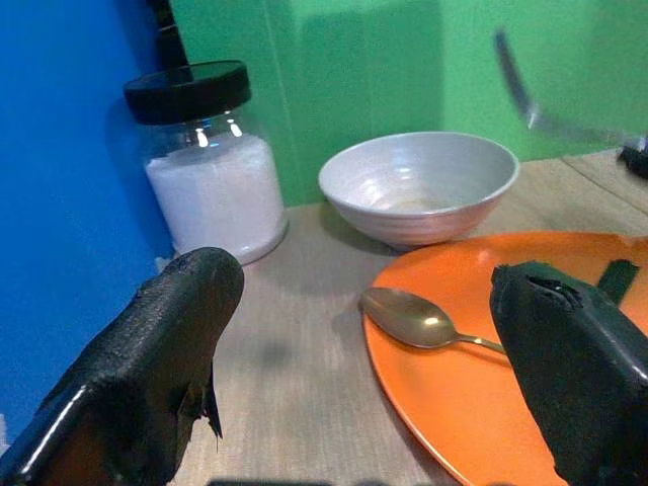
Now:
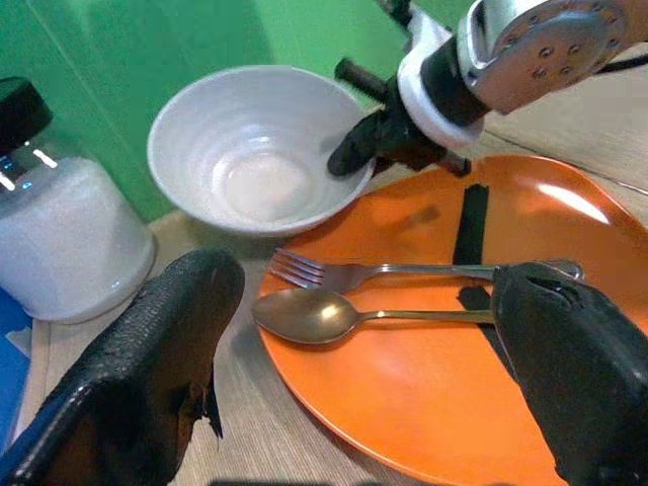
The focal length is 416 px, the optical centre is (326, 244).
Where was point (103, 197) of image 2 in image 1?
[263, 172]
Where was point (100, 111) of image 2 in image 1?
[281, 104]
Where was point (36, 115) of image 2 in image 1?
[241, 93]
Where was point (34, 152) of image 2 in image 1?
[228, 121]
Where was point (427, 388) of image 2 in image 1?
[510, 420]
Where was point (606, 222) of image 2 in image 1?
out of view
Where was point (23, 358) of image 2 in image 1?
hidden
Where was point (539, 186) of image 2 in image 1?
out of view
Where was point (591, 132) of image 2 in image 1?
out of view
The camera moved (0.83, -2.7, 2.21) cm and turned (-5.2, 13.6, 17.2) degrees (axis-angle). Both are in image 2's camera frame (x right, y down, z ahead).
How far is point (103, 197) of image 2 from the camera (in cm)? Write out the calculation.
In image 1: (263, 172)
Lens distortion: small
With the camera's turn undone = (263, 172) rotated by (5.2, -13.6, -17.2) degrees = (128, 166)
Parallax in y = 166 − 197 = -31 px
Pixels from centre = 166 − 244 = -78 px
Depth = (focal length × move down − pixels from centre × move ahead) / parallax = (416 × (-2.7) − (-78) × 2.21) / (-31) = (-1123.2 − (-172.38)) / (-31) = -950.82 / (-31) = 30.7 cm
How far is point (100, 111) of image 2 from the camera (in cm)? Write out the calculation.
In image 1: (281, 104)
Lens distortion: small
With the camera's turn undone = (281, 104) rotated by (5.2, -13.6, -17.2) degrees = (123, 87)
Parallax in y = 87 − 111 = -24 px
Pixels from centre = 87 − 244 = -157 px
Depth = (focal length × move down − pixels from centre × move ahead) / parallax = (416 × (-2.7) − (-157) × 2.21) / (-24) = (-1123.2 − (-346.97)) / (-24) = -776.23 / (-24) = 32.3 cm
